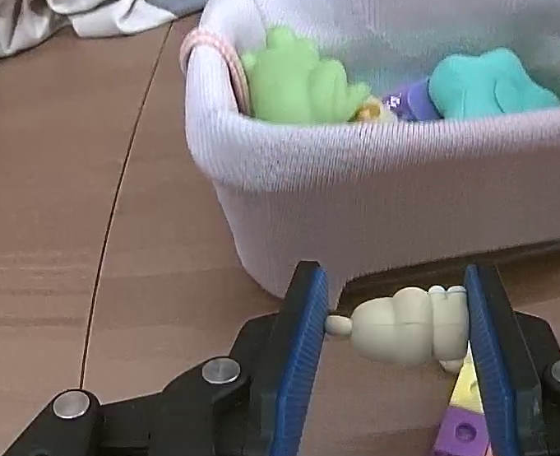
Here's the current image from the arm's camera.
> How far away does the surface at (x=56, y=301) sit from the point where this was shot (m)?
0.265 meters.
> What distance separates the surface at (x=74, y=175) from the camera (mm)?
330 millimeters.
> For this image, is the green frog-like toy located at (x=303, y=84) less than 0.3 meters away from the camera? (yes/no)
Yes.
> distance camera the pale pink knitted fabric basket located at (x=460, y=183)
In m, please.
0.161 meters.
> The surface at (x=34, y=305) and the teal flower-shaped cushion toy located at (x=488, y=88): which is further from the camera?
The surface at (x=34, y=305).
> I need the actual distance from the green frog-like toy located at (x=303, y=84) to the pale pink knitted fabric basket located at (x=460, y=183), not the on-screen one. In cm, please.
7.3 centimeters.
